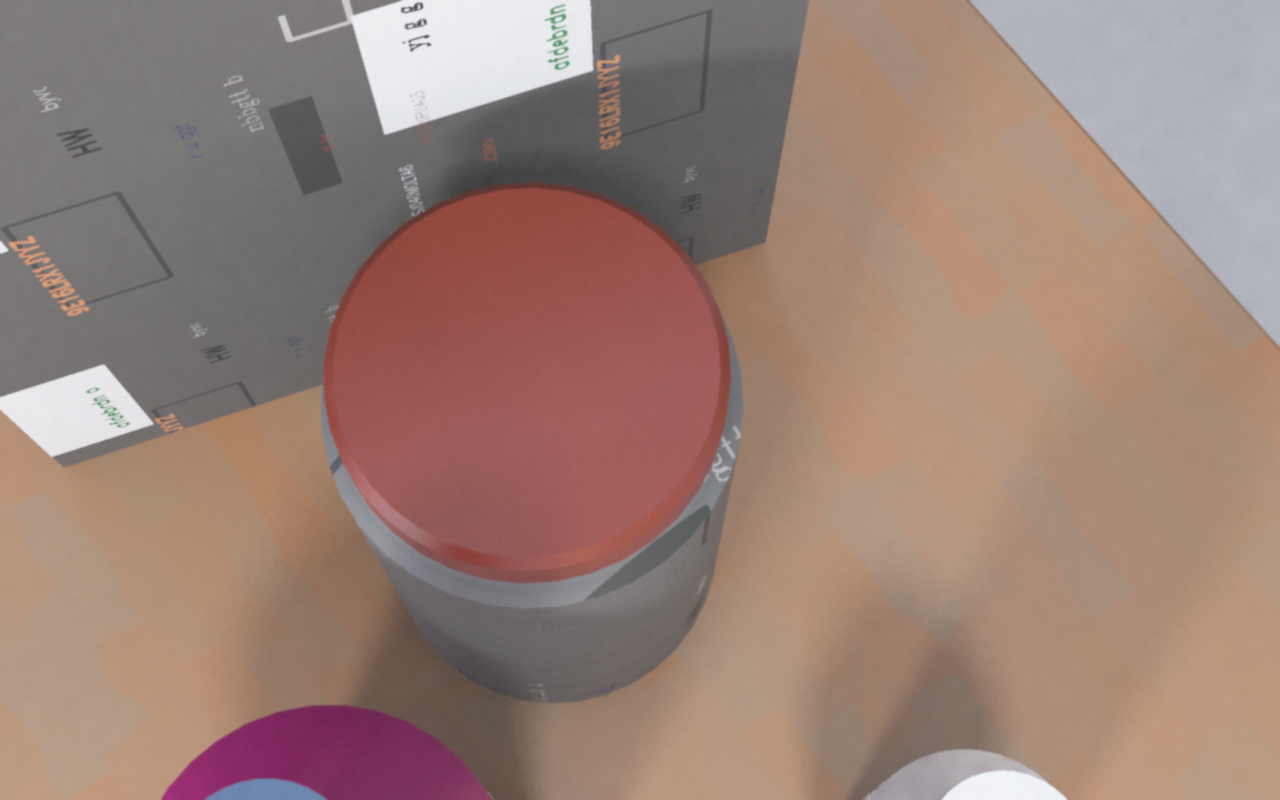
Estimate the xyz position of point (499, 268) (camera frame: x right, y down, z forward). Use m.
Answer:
(-0.026, -0.024, 0.356)

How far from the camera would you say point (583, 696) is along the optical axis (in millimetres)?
470

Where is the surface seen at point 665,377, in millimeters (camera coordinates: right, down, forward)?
(5, -4, 350)

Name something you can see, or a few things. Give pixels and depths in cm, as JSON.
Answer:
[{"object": "jar", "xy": [536, 434], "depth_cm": 34.7}]

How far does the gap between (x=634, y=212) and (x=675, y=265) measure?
0.013 metres

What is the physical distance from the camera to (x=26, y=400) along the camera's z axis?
17.65 inches

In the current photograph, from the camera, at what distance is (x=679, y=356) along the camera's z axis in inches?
13.83

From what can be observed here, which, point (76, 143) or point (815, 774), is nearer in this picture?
point (76, 143)

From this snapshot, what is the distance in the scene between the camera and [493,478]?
0.344m

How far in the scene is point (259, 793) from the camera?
289mm

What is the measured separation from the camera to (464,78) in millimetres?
372

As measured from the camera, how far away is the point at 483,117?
0.391 m

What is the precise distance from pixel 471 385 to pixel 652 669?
0.487ft

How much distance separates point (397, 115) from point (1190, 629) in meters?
0.244

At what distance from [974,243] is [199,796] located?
0.273 meters

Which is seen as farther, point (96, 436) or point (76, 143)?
point (96, 436)

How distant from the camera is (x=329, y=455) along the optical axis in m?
0.366

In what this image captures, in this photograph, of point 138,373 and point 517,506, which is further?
point 138,373
